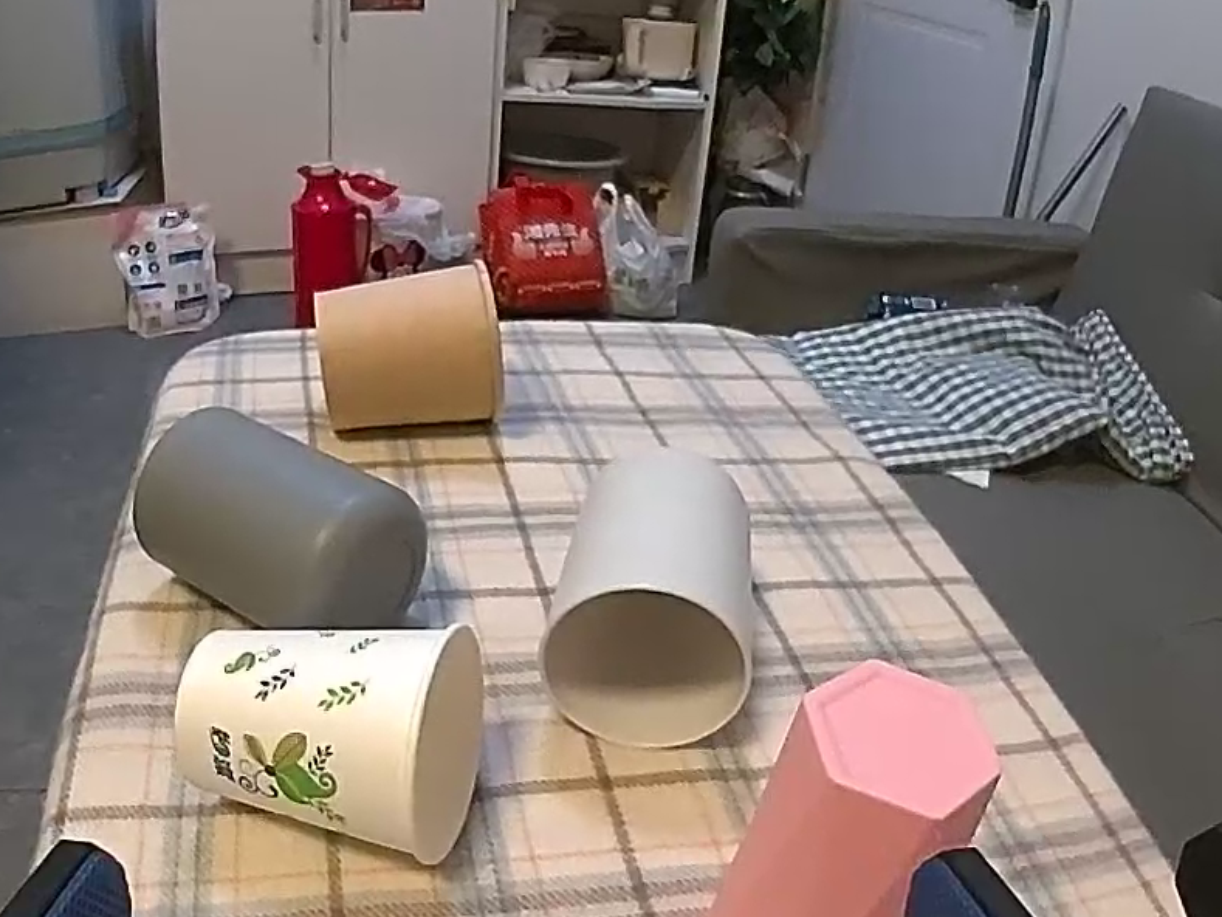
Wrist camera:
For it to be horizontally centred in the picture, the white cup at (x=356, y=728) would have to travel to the right.
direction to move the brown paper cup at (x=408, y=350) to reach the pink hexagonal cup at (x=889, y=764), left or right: right
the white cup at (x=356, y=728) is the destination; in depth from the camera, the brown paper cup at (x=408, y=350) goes closer
